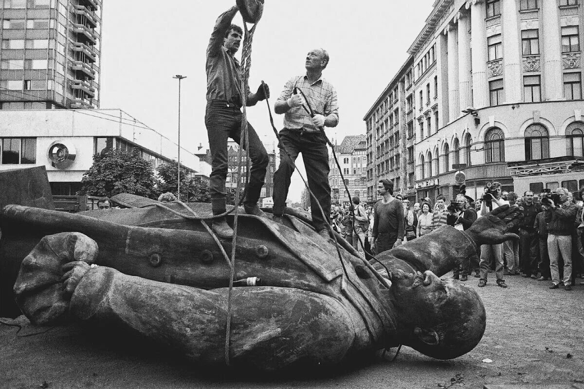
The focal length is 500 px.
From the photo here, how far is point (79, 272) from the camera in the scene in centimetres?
374

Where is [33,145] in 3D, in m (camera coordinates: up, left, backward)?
(4.62, 24.57, -47.94)

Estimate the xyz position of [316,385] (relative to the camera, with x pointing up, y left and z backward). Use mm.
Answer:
(-1450, -183, -3826)

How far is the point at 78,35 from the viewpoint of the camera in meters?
64.9

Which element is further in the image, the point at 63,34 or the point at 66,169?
the point at 63,34

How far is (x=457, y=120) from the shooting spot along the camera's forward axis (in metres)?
41.6

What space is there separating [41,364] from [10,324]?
0.68 meters

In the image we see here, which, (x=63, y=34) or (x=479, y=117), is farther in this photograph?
(x=63, y=34)

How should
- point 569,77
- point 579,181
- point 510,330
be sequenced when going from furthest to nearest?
1. point 569,77
2. point 579,181
3. point 510,330

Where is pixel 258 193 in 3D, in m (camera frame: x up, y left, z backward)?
(0.01, 0.33, -5.00)

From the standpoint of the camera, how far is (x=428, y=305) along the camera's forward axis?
4.16 m

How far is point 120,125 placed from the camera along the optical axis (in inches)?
1881

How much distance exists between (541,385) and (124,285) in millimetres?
3136

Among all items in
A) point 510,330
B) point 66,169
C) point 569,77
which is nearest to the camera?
point 510,330

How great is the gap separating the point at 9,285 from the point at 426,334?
384cm

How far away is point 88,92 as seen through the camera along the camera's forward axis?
2643 inches

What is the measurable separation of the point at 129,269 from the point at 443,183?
43350mm

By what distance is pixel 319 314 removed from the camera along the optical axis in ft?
12.2

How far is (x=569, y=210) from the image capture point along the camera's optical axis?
1012 centimetres

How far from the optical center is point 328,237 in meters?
5.06

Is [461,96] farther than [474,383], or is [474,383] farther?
[461,96]

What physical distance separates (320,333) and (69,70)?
225ft

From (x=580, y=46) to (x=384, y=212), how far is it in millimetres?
33129
